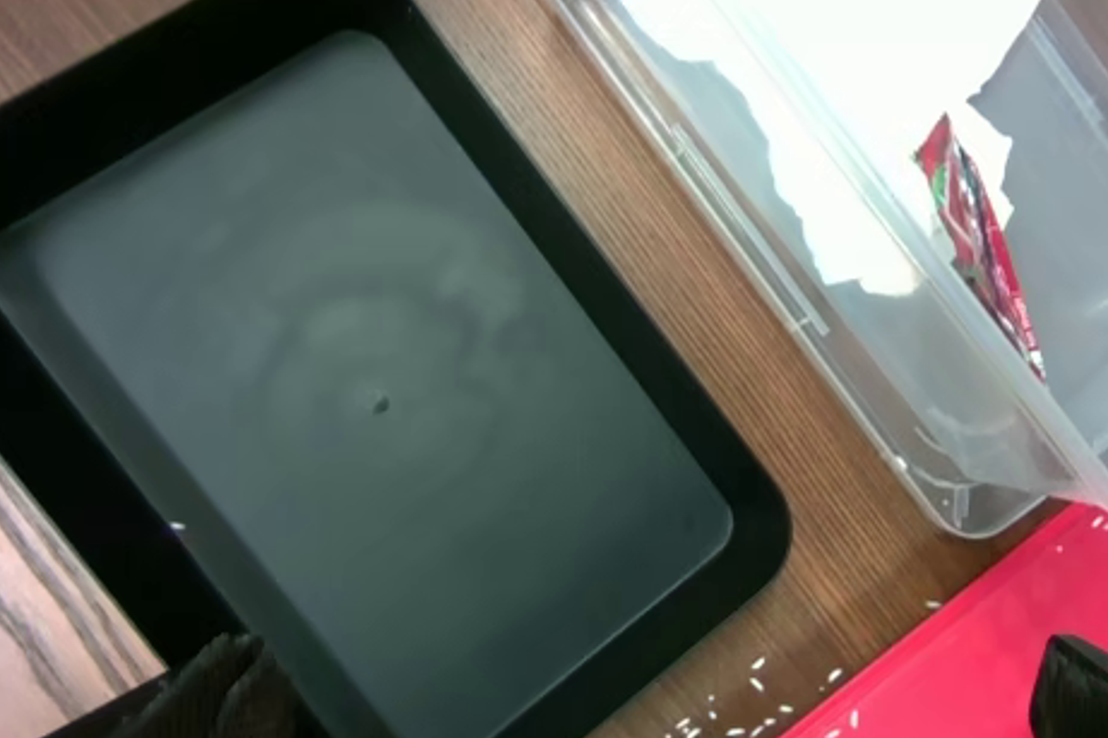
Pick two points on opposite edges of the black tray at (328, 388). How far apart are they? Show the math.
Actual span ≈ 28.3 cm
Edge pixels: (81, 66), (581, 734)
Apparent span = sqrt((581 - 81)^2 + (734 - 66)^2) = 834 px
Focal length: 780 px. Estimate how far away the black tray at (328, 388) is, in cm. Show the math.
Distance from the camera = focal length * actual span / apparent span = 780 * 28.3 / 834 = 26.5 cm
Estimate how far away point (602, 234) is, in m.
0.312
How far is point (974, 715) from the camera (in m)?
0.320
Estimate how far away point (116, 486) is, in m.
0.270
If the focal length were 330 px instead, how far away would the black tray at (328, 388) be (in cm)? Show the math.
Distance from the camera = focal length * actual span / apparent span = 330 * 28.3 / 834 = 11.2 cm
